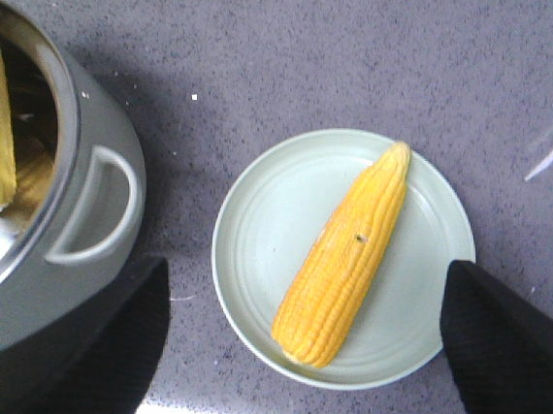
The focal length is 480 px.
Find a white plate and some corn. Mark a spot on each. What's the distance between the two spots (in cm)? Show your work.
White plate: at (275, 212), depth ~ 38.9 cm
Corn: at (326, 293), depth ~ 32.7 cm
Difference in the image plane ~ 6.3 cm
Depth difference = 38.9 - 32.7 = 6.2 cm
Straight-line distance = sqrt(difference in the image plane**2 + depth difference**2) = sqrt(6.3**2 + 6.2**2) = 8.8 cm
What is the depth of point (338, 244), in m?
0.34
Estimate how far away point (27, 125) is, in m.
0.39
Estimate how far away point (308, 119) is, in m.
0.43
